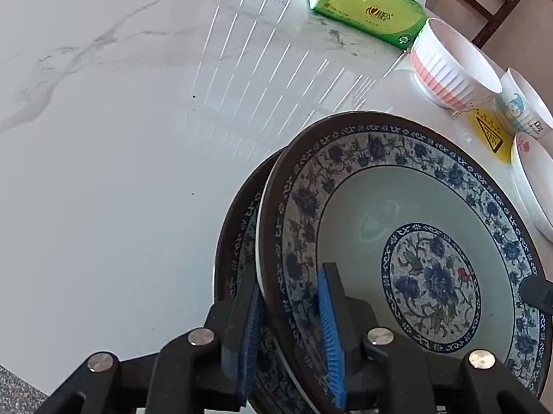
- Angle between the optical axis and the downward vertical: 34 deg
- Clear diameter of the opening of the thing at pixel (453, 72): 4 inches
